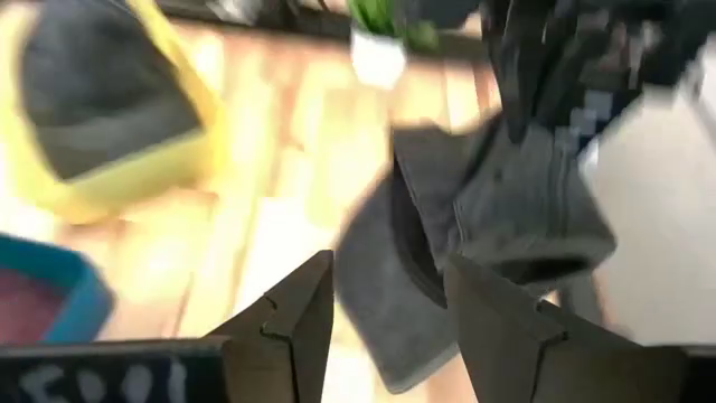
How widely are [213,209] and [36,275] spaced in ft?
0.503

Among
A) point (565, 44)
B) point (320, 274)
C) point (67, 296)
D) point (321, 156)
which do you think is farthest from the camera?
point (321, 156)

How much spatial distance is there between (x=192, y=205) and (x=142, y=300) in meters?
0.100

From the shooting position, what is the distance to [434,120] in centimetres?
46.9

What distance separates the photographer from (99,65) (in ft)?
1.408

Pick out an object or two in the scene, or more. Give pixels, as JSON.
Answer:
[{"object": "hat", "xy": [481, 225]}]

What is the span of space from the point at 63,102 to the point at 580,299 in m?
0.590

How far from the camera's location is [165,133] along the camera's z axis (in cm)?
39.1

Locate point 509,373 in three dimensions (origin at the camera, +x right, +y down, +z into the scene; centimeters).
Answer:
(2.9, 3.3, 7.1)

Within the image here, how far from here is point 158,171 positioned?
0.357 metres

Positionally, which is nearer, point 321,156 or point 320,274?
point 320,274

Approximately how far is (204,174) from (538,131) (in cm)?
32.4

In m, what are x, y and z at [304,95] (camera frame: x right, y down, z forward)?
(-0.072, -0.140, 0.463)

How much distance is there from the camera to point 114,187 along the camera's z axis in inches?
13.29

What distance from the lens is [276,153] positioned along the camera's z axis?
0.412m

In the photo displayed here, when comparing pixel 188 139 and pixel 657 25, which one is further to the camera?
pixel 188 139

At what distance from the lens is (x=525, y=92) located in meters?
0.221

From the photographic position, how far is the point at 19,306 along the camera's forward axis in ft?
0.966
